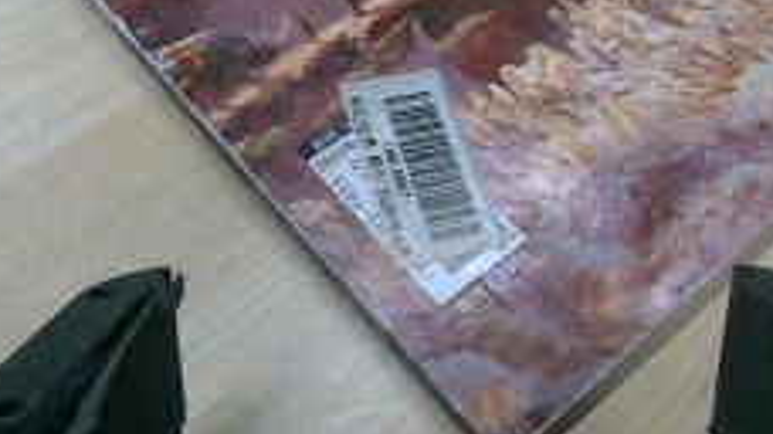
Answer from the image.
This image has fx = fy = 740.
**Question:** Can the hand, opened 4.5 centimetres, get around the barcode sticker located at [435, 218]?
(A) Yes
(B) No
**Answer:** A

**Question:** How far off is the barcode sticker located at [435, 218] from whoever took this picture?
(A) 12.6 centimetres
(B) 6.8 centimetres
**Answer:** A

